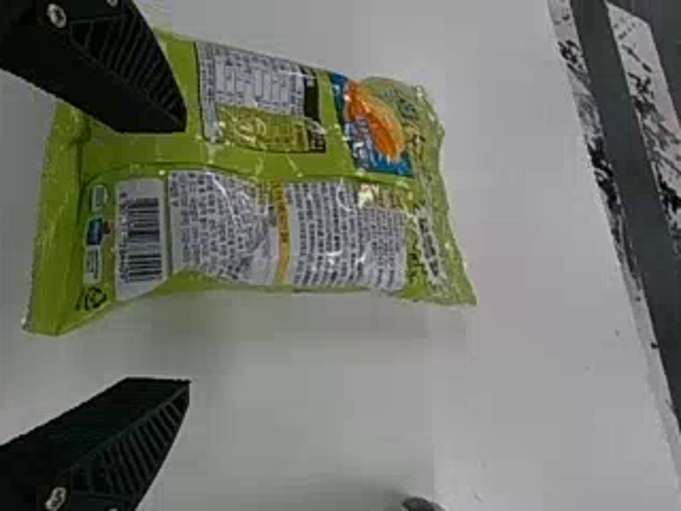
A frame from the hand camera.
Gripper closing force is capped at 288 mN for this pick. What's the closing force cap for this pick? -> The closing force is capped at 288 mN.
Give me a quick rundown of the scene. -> A green snack-style packet lies on a white surface with its printed back facing up, showing text panels and a barcode. Two dark gripper fingers come in from the left, the upper one overlapping the packet. Dark and scuffed white strips run along the right side.
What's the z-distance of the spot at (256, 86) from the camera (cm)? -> It's about 23.8 cm away.
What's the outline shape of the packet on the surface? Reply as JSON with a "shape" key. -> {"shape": "roughly rectangular"}
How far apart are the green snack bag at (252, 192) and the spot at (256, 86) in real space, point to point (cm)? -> Around 6.0 cm.
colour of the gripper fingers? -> Black
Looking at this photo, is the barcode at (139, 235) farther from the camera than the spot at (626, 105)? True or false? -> false
